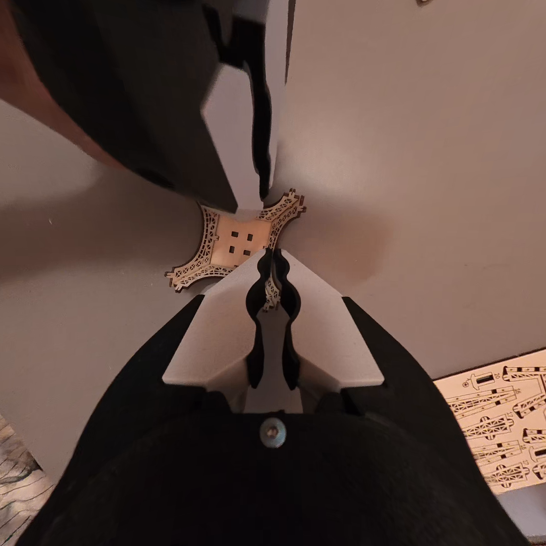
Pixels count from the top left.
Distance of the spot at (173,446) relative to the spot at (111,136)? Measure in cm.
Approximately 5.9cm.
how far between the spot at (367,67) and the spot at (146,151)
Measure in cm.
Approximately 17.5cm.
What's the camera depth reading for the spot at (530,250)? Measure in cm.
Approximately 14.8cm.
